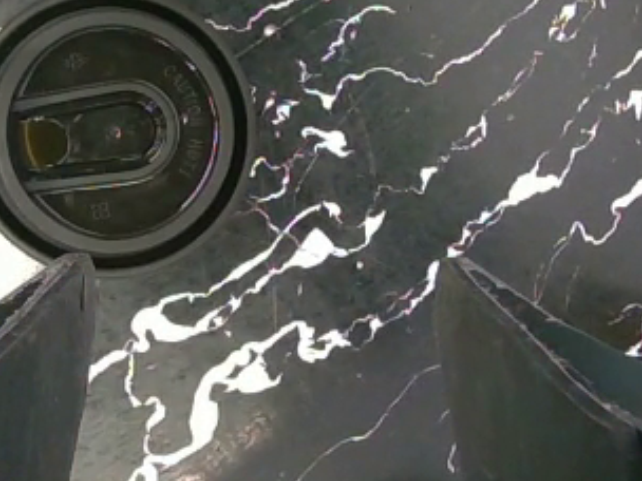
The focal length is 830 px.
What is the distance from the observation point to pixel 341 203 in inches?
14.57

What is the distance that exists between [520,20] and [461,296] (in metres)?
0.283

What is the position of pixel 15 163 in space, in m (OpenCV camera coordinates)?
(-0.086, -0.022, 0.227)

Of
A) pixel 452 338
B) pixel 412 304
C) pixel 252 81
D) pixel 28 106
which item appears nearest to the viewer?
pixel 452 338

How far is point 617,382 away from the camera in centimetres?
9.2

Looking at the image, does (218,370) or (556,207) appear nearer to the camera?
(218,370)

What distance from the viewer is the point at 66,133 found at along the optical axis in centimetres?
23.4

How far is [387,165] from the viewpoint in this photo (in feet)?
1.227

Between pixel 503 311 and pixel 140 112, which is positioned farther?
pixel 140 112

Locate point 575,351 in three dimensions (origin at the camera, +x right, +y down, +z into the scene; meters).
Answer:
(0.030, 0.013, 0.102)

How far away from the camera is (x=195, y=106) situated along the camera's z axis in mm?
240

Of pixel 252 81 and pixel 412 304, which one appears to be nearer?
pixel 252 81

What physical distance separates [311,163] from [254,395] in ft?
0.345

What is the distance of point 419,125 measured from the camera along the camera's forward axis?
376 mm

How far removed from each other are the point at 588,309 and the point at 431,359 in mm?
84

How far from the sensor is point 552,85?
393 mm

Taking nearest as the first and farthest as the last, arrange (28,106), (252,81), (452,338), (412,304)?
(452,338)
(28,106)
(252,81)
(412,304)

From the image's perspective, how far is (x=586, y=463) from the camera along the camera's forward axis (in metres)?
0.083

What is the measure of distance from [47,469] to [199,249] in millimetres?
237

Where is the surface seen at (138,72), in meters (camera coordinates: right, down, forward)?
(-0.053, -0.049, 0.235)

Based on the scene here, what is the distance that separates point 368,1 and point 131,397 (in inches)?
7.90

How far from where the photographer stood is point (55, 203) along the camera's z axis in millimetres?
233

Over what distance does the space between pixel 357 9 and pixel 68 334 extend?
10.41 inches
